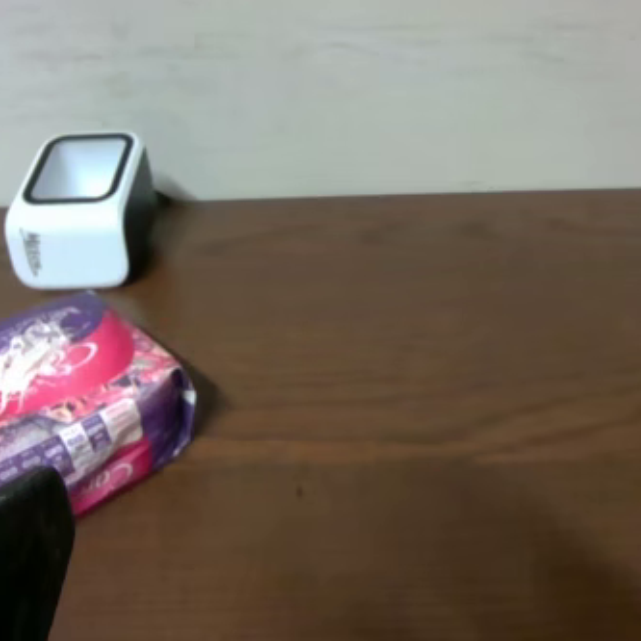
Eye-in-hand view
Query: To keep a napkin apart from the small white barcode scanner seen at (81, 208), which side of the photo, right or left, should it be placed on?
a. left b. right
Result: b. right
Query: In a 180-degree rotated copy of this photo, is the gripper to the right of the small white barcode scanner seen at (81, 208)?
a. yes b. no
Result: b. no
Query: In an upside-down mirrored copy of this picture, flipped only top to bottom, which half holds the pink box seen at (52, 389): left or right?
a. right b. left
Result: b. left
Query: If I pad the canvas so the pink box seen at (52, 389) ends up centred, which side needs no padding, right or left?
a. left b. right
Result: b. right
